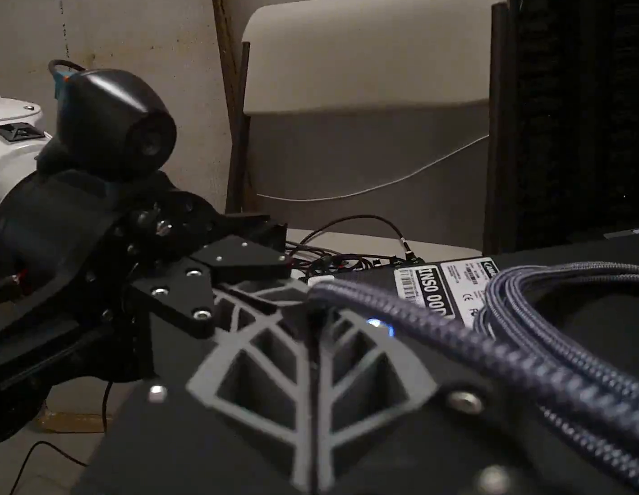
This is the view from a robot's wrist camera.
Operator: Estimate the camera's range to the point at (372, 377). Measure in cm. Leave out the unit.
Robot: 9.2
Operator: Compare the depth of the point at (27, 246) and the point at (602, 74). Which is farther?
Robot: point at (602, 74)
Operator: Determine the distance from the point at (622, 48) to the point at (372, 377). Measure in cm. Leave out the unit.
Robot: 104.4
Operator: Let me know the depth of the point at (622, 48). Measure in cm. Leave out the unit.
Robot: 80.8
